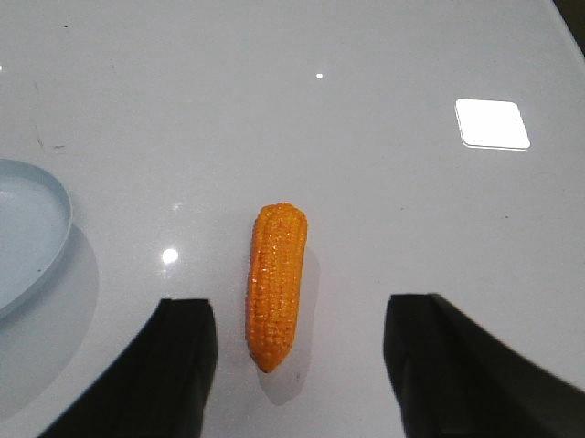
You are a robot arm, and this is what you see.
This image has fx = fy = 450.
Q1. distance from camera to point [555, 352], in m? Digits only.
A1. 0.361

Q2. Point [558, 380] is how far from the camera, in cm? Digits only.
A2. 7.8

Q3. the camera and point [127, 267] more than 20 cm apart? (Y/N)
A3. Y

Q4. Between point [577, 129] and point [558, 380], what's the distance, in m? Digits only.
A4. 0.540

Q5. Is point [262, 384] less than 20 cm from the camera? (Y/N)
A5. N

